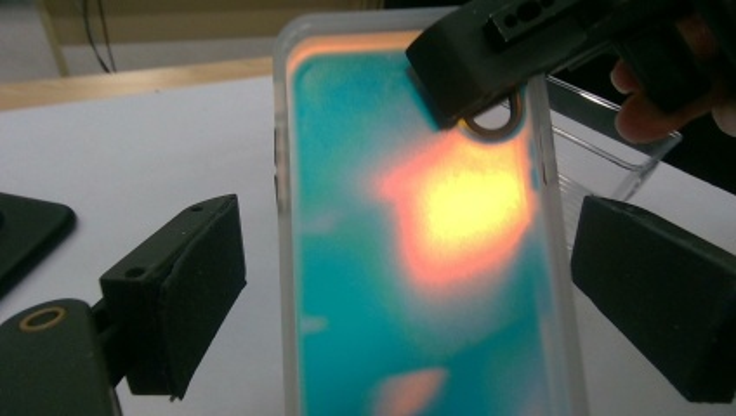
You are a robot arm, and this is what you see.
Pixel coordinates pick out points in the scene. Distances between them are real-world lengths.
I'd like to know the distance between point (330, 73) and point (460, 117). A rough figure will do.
4 cm
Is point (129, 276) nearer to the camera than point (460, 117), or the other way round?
point (129, 276)
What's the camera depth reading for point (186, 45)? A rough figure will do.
157 cm
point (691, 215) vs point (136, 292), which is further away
point (691, 215)
